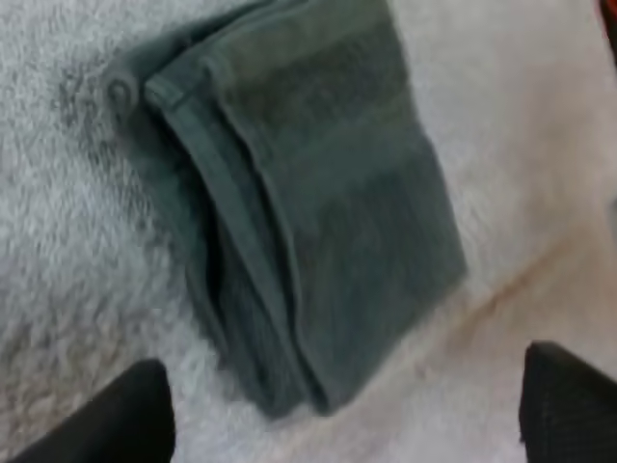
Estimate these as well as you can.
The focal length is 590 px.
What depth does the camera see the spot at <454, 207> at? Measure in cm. About 33.9 centimeters from the camera.
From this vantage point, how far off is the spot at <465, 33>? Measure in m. Somewhere near 0.403 meters.
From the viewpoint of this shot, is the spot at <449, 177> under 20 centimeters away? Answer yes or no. No.
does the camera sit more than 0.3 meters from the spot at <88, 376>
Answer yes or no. No.
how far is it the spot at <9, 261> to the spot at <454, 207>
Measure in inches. Roughly 9.1 inches.
